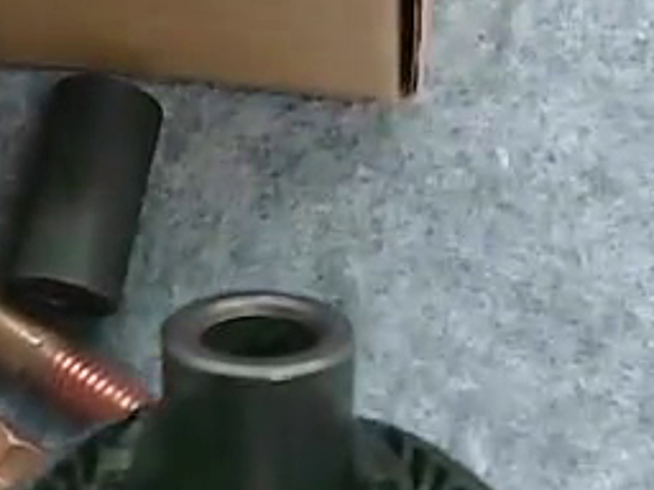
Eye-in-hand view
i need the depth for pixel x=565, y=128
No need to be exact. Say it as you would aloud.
nineteen centimetres
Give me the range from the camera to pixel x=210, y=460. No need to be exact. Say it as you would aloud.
eleven centimetres
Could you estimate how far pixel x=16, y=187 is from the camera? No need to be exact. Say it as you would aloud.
nineteen centimetres
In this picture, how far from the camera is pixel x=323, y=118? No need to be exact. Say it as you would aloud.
nineteen centimetres
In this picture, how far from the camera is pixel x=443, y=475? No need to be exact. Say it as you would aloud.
eleven centimetres
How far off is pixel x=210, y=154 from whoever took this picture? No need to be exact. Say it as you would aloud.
nineteen centimetres
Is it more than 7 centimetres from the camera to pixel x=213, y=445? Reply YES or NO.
YES
